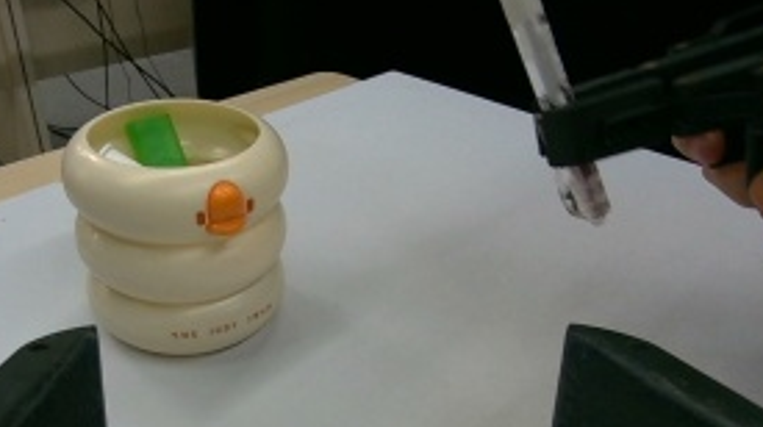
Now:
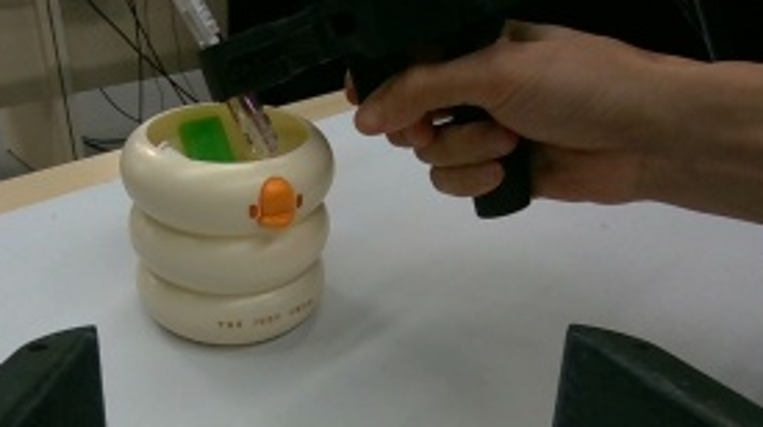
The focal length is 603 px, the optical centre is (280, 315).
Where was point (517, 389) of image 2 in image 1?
[484, 390]
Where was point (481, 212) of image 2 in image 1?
moved
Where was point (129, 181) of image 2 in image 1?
[70, 189]
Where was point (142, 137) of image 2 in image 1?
[83, 141]
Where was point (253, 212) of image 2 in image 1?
[201, 219]
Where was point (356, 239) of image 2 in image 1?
[320, 235]
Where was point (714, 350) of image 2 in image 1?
[682, 341]
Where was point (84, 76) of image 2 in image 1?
[47, 62]
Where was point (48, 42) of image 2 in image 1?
[7, 29]
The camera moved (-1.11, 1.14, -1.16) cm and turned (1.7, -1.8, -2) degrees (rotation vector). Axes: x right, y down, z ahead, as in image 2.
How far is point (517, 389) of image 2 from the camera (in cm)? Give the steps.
In image 1: (484, 390)
Lens distortion: small
With the camera's turn undone = (484, 390) rotated by (-1.7, 1.8, 2) degrees = (503, 417)
Disparity in y = 417 − 389 = 28 px
Pixels from centre = 417 − 315 = 102 px
Depth = (focal length × move down − pixels from centre × move ahead) / disparity = (603 × 1.14 − 102 × (-1.16)) / 28 = (687.42 − (-118.32)) / 28 = 805.74 / 28 = 28.8 cm
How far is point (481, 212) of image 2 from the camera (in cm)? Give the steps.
In image 1: it moved, so can't triangulate
Depth ≈ 26.3 cm
